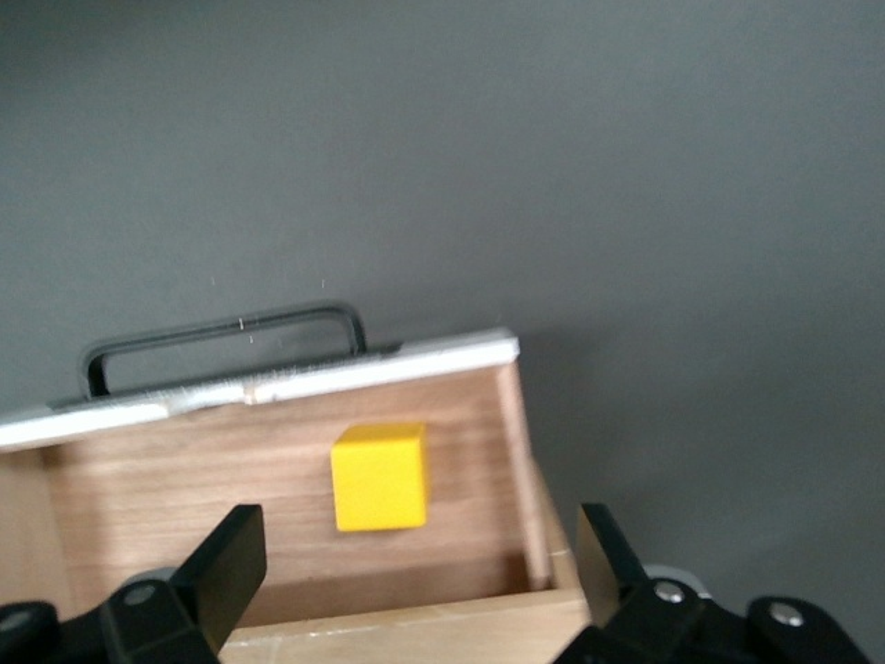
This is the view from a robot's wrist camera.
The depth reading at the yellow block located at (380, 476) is 11.6in.
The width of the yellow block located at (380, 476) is 2.1in.
